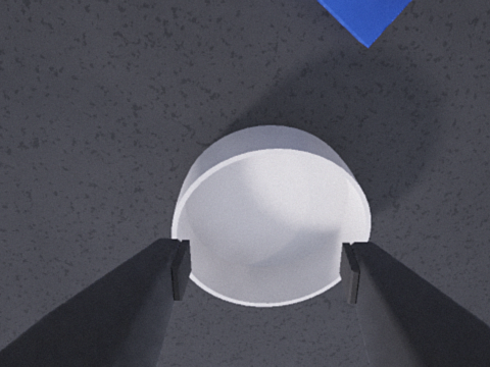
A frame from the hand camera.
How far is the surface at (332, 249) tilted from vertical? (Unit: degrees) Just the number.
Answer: 5
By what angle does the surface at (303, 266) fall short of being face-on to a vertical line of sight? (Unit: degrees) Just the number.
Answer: 85
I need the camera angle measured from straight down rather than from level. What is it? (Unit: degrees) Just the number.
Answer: 31
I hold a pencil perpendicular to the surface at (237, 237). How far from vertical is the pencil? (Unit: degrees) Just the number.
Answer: 0
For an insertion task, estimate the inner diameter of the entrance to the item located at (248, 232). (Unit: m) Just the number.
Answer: 0.08
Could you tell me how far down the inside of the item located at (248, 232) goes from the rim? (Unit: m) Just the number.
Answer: 0.02
